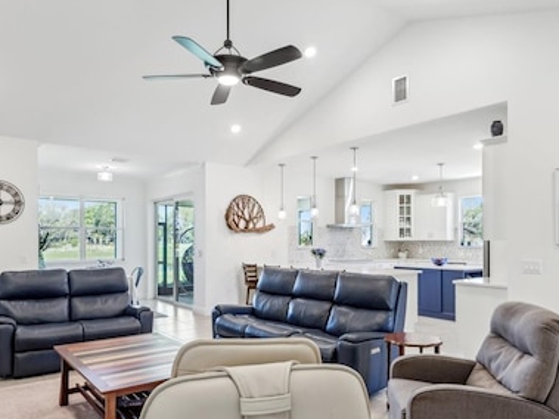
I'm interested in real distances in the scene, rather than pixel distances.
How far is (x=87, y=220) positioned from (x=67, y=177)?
37.1 inches

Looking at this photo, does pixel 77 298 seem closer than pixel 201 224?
Yes

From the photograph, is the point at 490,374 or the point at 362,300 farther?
the point at 362,300

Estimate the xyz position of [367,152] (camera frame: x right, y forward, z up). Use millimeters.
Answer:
(1317, 6726, 824)

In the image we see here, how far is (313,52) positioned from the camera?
18.0 feet

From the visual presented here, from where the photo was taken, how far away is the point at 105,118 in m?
5.96

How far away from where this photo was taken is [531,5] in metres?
4.08

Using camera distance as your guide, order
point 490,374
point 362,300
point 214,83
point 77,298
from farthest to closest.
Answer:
point 214,83 > point 77,298 > point 362,300 > point 490,374

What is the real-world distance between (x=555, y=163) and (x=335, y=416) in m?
3.85

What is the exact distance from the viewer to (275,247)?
829 cm

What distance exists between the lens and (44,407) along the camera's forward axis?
3252 mm

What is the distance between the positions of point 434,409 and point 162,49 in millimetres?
4433

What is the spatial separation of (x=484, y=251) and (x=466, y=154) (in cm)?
265

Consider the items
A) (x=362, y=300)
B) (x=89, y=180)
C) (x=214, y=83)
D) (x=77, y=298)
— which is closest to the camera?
(x=362, y=300)

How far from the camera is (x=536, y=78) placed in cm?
416

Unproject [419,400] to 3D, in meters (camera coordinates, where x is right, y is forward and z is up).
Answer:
(0.68, 2.08, -0.93)

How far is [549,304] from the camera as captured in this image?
3.94m

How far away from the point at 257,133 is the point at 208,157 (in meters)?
0.99

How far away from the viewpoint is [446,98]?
4.84 metres

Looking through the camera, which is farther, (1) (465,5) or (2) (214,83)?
(2) (214,83)

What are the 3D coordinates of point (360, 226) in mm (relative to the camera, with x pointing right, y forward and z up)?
(1700, 9320, -387)

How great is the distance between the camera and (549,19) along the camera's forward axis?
4107 millimetres

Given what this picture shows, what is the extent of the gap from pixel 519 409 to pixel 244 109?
5212 millimetres
